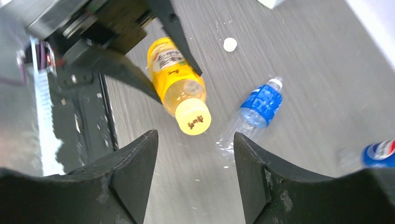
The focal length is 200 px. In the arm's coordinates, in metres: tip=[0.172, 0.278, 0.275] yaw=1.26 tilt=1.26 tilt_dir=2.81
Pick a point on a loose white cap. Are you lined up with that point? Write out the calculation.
Loose white cap: pixel (229, 44)
Spot straight below the gripper: (185, 170)
Gap right in the picture ~ 0.097 m
Gap up in the picture ~ 0.295 m
Picture right, in the arm's axes = (cos(yaw), sin(yaw)) = (cos(1.26), sin(1.26)) = (0.306, 0.952)
Picture up, in the arm's axes = (-sin(yaw), cos(yaw)) = (-0.952, 0.306)
Move = gap right * picture right + gap up * picture up = 0.097 * (0.306, 0.952) + 0.295 * (-0.952, 0.306) = (-0.251, 0.183) m
Goal = tip + move = (0.172, 0.278) + (-0.251, 0.183) = (-0.079, 0.461) m
Length of the move = sqrt((-0.251)**2 + 0.183**2) = 0.311 m
Lined up (within 0.02 m)? 0.311 >= 0.02, so no
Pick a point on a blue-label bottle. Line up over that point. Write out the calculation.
Blue-label bottle: pixel (260, 105)
Spot straight below the gripper: (185, 170)
Gap right in the picture ~ 0.141 m
Gap up in the picture ~ 0.118 m
Picture right, in the arm's axes = (cos(yaw), sin(yaw)) = (cos(1.26), sin(1.26)) = (0.306, 0.952)
Picture up, in the arm's axes = (-sin(yaw), cos(yaw)) = (-0.952, 0.306)
Move = gap right * picture right + gap up * picture up = 0.141 * (0.306, 0.952) + 0.118 * (-0.952, 0.306) = (-0.069, 0.170) m
Goal = tip + move = (0.172, 0.278) + (-0.069, 0.170) = (0.103, 0.448) m
Length of the move = sqrt((-0.069)**2 + 0.170**2) = 0.183 m
Lined up already (within 0.02 m)? 0.183 >= 0.02, so no
